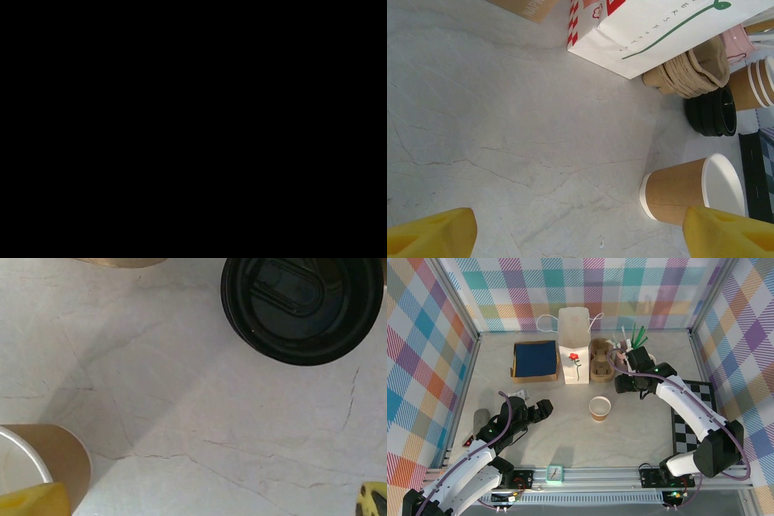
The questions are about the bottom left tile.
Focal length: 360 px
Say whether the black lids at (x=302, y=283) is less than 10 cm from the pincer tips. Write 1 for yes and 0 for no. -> 0
